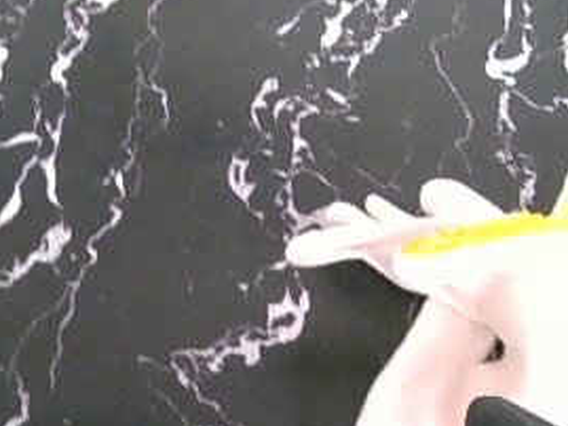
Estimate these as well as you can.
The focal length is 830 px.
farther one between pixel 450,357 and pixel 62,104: pixel 62,104
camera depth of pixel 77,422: 30 centimeters
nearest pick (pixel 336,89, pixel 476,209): pixel 476,209
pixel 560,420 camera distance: 25 centimeters
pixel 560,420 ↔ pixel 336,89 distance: 22 centimeters
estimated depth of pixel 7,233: 36 centimeters
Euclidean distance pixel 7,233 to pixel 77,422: 10 centimeters
